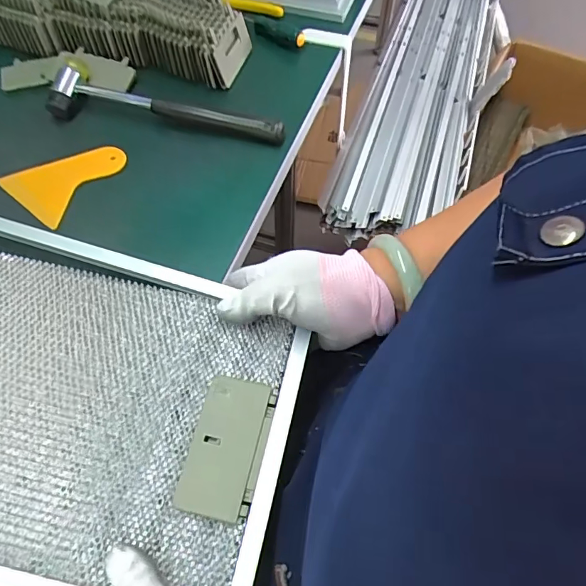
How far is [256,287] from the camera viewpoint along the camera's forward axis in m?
0.328

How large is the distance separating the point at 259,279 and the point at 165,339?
0.267 feet

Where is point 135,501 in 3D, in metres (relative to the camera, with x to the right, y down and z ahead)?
(-0.096, 0.127, 0.283)

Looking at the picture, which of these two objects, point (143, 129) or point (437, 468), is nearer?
point (437, 468)

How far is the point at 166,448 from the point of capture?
0.299 meters

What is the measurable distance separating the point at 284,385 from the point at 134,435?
0.103 meters

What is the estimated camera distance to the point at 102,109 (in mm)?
468

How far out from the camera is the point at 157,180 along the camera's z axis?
1.436 feet

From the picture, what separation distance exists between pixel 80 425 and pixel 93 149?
10.93 inches

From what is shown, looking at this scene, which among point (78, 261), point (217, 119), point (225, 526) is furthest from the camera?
point (217, 119)

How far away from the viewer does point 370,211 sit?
23.85 inches

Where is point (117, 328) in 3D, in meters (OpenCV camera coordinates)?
(-0.128, 0.026, 0.340)

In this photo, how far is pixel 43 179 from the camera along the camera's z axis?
42.7 centimetres

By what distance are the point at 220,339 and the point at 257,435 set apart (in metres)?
0.075

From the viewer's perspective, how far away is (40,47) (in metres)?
0.514

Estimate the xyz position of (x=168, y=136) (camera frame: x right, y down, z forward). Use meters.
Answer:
(-0.124, -0.155, 0.461)

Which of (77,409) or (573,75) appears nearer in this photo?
(77,409)

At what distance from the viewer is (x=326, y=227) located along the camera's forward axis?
0.624 m

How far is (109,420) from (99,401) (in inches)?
0.61

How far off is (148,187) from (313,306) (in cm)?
22.3

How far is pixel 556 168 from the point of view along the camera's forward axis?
0.666 feet

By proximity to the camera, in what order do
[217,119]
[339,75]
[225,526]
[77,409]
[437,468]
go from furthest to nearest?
[339,75]
[217,119]
[77,409]
[225,526]
[437,468]

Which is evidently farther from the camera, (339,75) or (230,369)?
(339,75)
